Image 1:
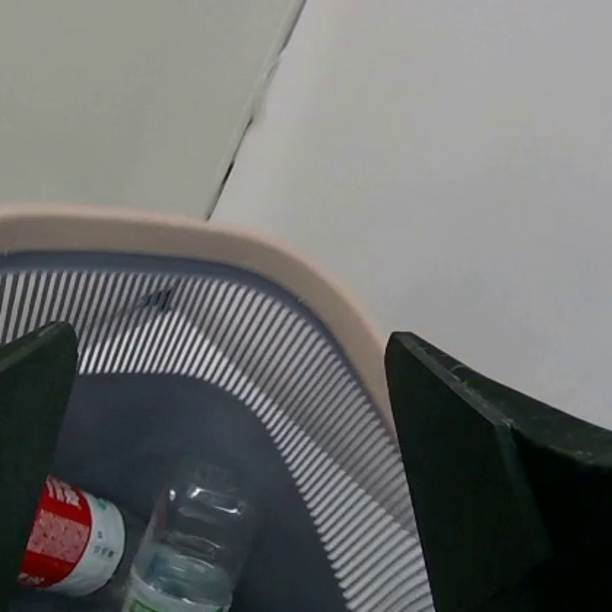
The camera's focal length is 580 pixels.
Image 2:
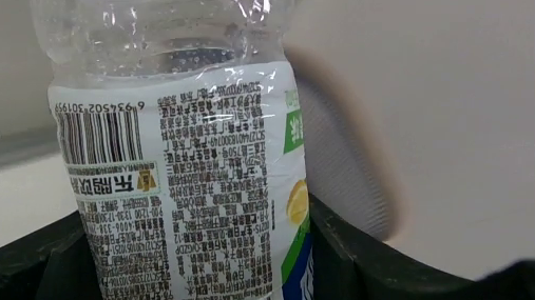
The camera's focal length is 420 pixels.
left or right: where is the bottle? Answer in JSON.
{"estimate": "left"}
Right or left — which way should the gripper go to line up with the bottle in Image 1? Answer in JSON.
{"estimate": "left"}
